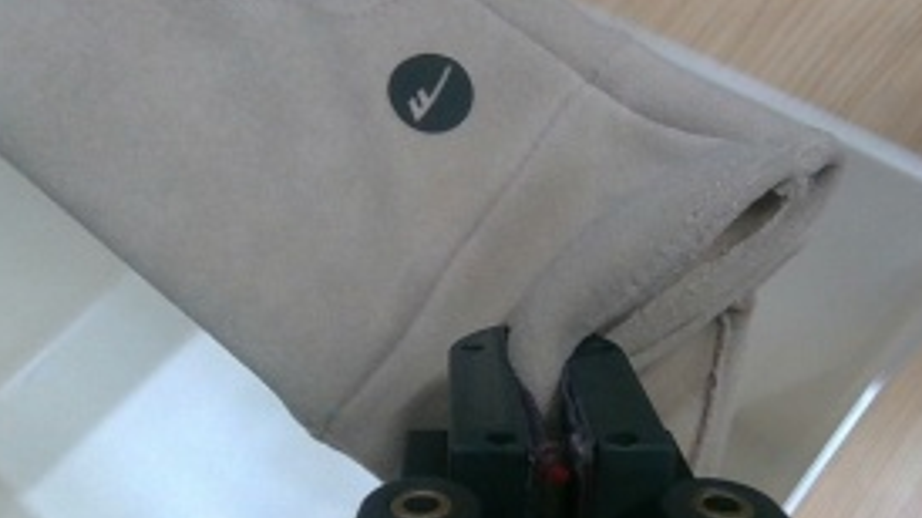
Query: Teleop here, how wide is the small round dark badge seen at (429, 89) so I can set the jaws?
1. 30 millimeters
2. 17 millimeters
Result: 2. 17 millimeters
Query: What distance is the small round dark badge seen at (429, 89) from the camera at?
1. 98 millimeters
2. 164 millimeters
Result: 2. 164 millimeters
